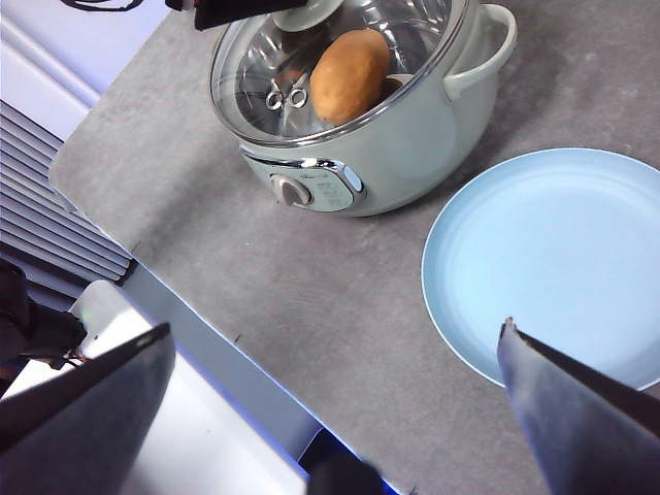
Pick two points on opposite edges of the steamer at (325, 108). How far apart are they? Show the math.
True size ≈ 24.4 cm
Opposite edges: (213, 108), (493, 108)
Size in the image = 493 - 213 = 280 px
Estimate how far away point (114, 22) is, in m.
1.306
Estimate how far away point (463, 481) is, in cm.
33.6
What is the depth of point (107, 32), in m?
1.312
